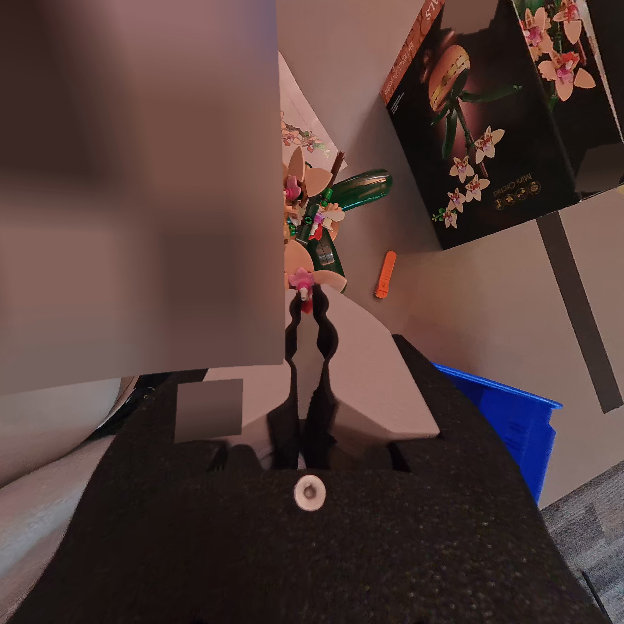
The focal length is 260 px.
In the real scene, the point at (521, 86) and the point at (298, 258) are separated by 27.3 centimetres, point to point.
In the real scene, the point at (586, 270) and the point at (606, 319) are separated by 9.7 centimetres, point to point.
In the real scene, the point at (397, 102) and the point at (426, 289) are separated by 27.3 centimetres, point to point.
